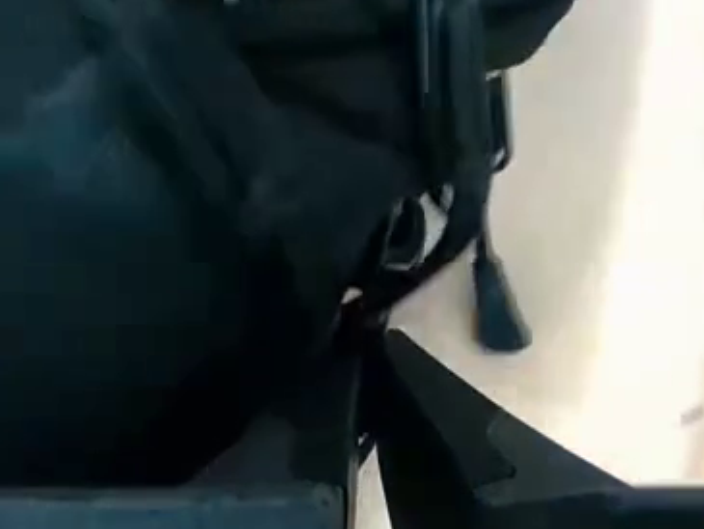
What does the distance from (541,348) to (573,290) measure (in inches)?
0.76

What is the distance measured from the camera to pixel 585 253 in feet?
0.61

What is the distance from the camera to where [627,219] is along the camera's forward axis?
0.19 metres

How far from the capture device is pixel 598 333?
189 millimetres

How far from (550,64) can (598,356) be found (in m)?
0.09

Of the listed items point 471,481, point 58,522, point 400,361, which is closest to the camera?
point 58,522

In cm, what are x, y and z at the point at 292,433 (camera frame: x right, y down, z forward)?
(-0.7, 1.8, 6.8)

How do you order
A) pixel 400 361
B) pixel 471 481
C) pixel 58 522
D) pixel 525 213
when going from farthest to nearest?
pixel 525 213 > pixel 400 361 > pixel 471 481 > pixel 58 522

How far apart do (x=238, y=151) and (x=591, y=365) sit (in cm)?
13.4

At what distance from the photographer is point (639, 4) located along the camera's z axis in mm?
186

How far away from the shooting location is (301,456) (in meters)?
0.06

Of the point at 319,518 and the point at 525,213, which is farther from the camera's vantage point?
the point at 525,213

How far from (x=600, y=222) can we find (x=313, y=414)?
141 millimetres

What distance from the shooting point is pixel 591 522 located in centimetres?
4.0

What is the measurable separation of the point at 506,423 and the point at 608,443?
0.449 ft

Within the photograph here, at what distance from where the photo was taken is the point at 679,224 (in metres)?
0.19

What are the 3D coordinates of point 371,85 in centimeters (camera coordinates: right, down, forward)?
(0.3, -3.0, 10.4)

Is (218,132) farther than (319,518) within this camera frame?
Yes

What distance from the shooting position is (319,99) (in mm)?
104

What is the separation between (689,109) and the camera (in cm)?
19.1

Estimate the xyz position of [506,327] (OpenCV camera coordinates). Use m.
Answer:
(0.043, 0.018, 0.182)
